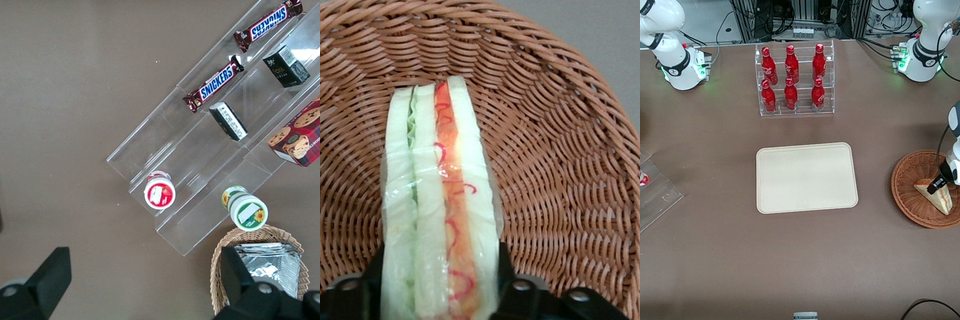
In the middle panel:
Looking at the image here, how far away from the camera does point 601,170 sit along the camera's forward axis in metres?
0.214

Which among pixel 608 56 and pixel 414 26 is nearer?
pixel 414 26

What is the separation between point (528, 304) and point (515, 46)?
5.56 inches

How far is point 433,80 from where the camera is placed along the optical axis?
0.719 ft

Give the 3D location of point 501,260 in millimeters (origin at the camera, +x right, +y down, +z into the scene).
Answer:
(9, 43, 138)

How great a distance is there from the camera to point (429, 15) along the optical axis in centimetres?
17.8

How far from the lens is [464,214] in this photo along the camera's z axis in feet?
0.465

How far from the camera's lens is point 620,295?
0.692 ft

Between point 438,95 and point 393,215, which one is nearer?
point 393,215

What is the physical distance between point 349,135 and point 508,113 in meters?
0.109

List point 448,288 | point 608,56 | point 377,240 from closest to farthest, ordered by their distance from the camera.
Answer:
point 448,288 < point 377,240 < point 608,56

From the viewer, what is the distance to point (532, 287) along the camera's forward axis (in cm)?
11.5

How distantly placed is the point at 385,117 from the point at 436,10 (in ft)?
0.258

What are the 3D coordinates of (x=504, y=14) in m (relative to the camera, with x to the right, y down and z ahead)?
(0.014, -0.082, 0.180)

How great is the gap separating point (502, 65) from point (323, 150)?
13.0 cm

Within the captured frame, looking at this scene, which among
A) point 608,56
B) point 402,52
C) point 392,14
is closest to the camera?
point 392,14

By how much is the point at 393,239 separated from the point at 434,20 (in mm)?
121

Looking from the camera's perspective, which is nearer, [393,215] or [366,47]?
[393,215]

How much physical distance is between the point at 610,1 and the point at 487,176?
0.191 m

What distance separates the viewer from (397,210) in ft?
0.469

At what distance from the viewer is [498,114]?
22.6 centimetres

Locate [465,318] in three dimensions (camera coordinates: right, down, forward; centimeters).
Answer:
(-0.6, 6.2, 12.6)

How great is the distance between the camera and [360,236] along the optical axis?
22.0 cm
